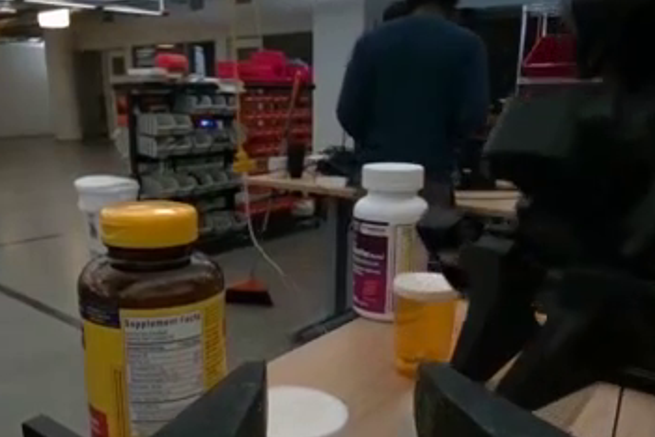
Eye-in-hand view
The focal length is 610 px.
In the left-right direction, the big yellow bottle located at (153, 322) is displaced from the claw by 7.6 cm to the left.
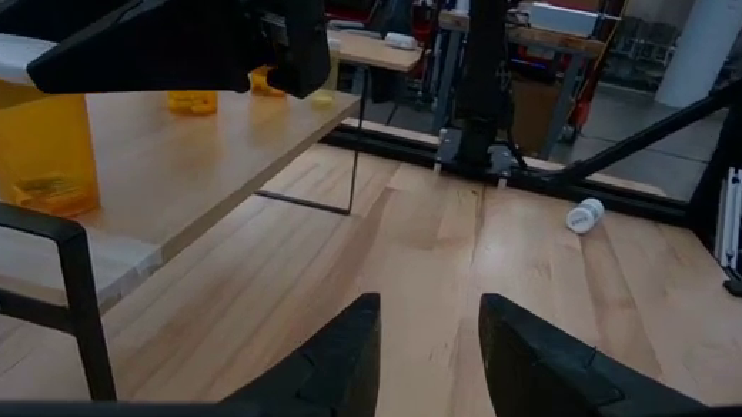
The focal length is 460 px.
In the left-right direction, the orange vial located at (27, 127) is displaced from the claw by 16.8 cm to the left.
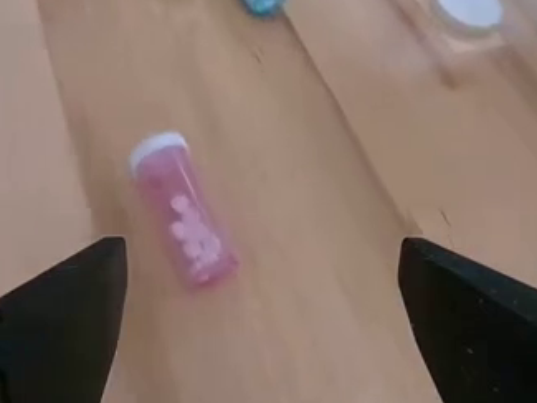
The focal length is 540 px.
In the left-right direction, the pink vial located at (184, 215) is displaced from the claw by 2.6 cm to the left.
